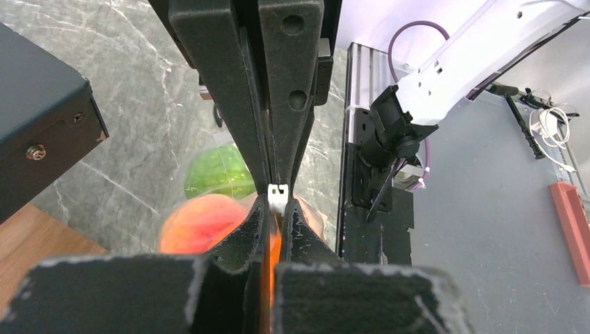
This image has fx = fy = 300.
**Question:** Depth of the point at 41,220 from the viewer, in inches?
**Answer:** Approximately 13.5 inches.

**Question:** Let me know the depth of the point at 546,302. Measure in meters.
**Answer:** Around 0.499 meters.

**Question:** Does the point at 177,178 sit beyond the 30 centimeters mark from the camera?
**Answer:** yep

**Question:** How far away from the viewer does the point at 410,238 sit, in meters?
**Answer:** The depth is 0.480 meters.

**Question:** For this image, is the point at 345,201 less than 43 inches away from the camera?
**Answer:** yep

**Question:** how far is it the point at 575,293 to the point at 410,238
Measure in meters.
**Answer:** roughly 0.331 meters

